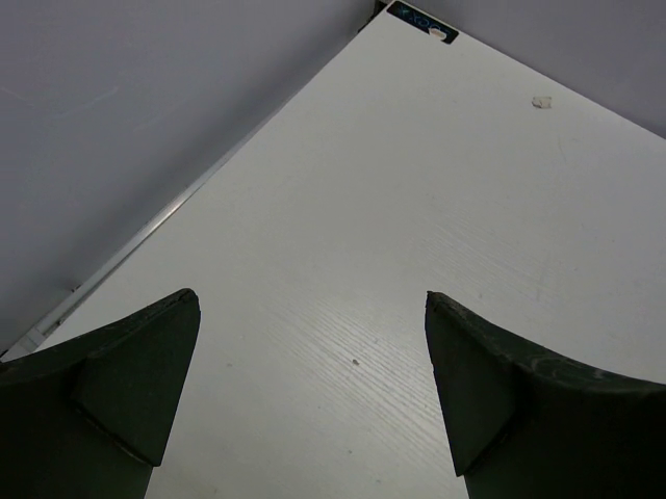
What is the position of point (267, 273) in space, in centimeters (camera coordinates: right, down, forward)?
(-5.9, 2.1, 42.6)

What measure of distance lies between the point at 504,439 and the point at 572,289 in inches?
16.92

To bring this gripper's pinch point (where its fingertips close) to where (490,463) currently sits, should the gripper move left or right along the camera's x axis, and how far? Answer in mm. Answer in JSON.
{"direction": "right", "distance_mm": 42}

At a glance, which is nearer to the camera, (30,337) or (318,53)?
(30,337)

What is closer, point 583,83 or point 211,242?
point 211,242

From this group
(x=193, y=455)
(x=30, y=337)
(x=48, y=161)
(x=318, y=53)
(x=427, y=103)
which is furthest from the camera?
(x=318, y=53)

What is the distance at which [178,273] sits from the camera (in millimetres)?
420

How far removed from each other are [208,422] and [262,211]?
22.1 centimetres

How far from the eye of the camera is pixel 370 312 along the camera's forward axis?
1.368 ft

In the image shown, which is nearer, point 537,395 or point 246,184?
point 537,395

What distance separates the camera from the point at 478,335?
0.099 metres

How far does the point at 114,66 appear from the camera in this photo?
330mm

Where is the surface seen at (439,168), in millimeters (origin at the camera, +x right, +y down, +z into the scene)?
(139, -102, 494)

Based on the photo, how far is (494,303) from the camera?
43.0 centimetres

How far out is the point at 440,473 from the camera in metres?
0.362

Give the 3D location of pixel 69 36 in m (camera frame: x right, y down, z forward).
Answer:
(-0.182, -0.154, 0.288)

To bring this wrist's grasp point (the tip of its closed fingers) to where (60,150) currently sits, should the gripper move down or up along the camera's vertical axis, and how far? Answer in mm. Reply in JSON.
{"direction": "up", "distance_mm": 102}

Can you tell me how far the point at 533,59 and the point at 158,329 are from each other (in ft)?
2.103

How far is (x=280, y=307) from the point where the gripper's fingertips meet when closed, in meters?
0.269

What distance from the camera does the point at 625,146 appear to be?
529mm

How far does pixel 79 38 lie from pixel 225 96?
0.614ft

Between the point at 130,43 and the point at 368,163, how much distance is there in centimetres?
27.2

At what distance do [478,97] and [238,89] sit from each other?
31.5 centimetres

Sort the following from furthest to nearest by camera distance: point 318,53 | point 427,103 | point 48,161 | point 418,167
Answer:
point 318,53, point 427,103, point 418,167, point 48,161

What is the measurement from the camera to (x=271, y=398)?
37.8 centimetres

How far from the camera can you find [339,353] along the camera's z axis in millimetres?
398

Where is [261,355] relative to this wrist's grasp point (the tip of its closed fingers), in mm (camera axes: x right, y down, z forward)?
(-56, 81, 244)
